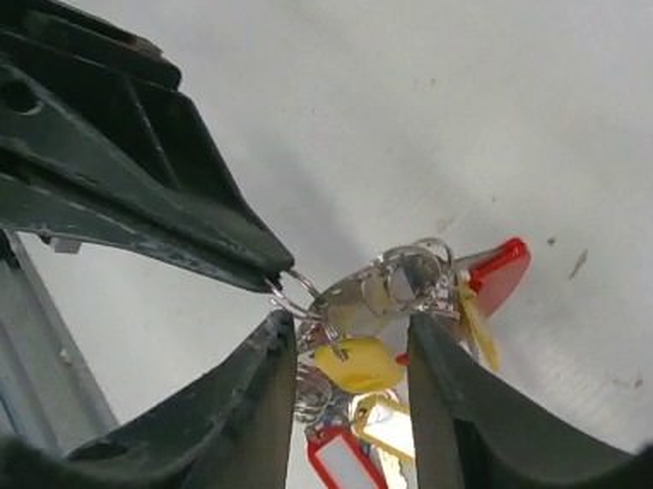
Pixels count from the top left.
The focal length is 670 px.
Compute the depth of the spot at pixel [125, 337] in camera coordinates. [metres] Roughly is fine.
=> 0.39
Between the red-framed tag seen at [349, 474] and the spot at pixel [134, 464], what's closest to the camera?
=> spot at pixel [134, 464]
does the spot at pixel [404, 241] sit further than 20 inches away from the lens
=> no
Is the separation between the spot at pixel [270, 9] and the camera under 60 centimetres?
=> yes
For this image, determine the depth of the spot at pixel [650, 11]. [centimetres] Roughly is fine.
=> 32
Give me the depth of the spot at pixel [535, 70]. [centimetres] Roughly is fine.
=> 33
